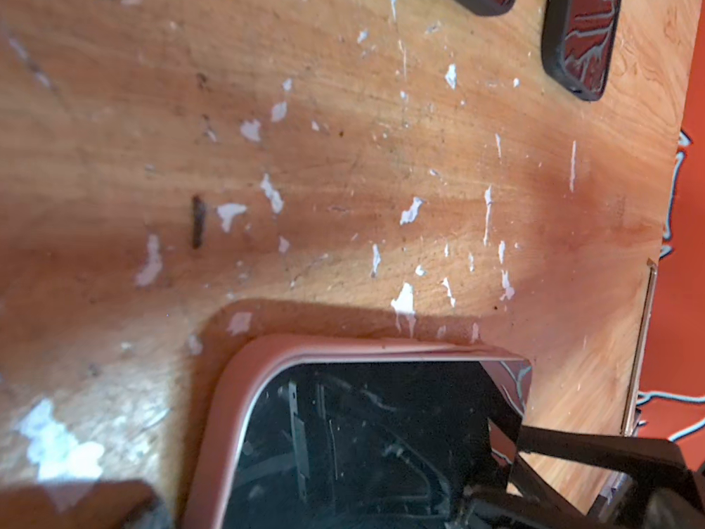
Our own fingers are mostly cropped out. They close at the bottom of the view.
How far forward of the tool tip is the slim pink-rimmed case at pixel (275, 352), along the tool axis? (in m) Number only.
0.023
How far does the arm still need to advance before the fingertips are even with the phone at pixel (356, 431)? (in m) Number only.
0.029
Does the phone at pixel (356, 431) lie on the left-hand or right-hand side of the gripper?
left
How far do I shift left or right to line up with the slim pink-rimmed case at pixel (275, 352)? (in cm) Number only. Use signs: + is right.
-2.7
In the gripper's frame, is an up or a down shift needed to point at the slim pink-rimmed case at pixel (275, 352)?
up
